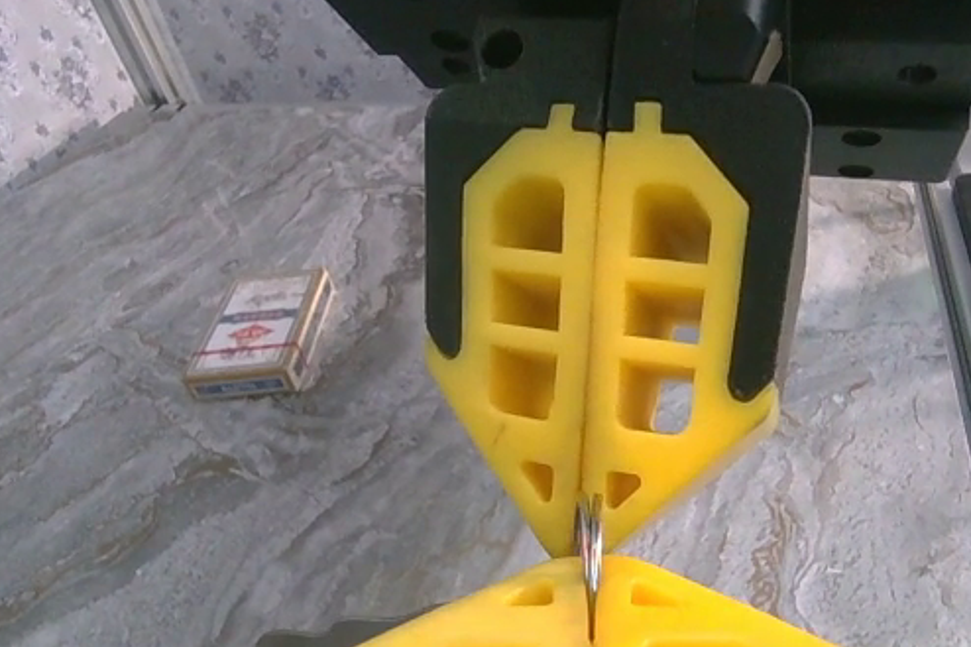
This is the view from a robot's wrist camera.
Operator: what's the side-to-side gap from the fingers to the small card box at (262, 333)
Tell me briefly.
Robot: My estimate is 7.0 in to the left.
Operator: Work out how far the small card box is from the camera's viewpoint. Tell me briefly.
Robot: It's 16.7 in away.
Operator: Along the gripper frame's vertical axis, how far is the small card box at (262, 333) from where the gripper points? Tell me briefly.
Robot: The gripper should go 4.7 in down.
